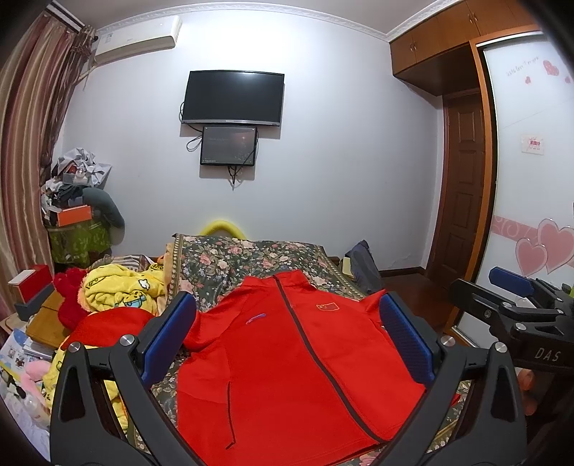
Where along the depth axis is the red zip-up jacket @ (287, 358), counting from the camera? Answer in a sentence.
In this image, the depth of the red zip-up jacket @ (287, 358) is roughly 0.39 m.
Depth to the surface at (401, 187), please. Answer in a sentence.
In this image, the depth of the surface at (401, 187) is roughly 1.86 m.
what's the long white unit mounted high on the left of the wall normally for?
cooling or heating the room
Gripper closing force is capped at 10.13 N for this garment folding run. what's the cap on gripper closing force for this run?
10.13 N
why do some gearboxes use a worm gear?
It gives a large speed reduction in a compact space and often resists being driven backwards.
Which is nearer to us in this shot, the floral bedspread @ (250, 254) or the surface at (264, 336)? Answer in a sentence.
Weighing the floral bedspread @ (250, 254) against the surface at (264, 336) for camera distance, the nearer is the surface at (264, 336).
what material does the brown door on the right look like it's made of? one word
wood
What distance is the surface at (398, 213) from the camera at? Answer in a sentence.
From the viewpoint of this photo, the surface at (398, 213) is 1.93 m away.
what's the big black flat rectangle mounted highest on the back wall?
a flat-screen TV
